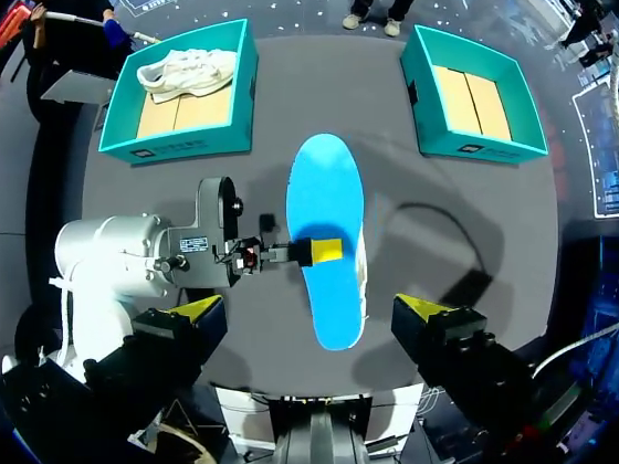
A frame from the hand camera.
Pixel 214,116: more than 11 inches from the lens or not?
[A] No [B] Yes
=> [B]
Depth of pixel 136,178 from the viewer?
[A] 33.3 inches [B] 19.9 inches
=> [B]
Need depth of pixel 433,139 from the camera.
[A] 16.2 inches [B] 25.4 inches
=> [A]
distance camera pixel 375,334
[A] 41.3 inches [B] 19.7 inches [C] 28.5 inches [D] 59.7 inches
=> [B]
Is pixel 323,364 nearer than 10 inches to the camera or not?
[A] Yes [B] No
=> [B]
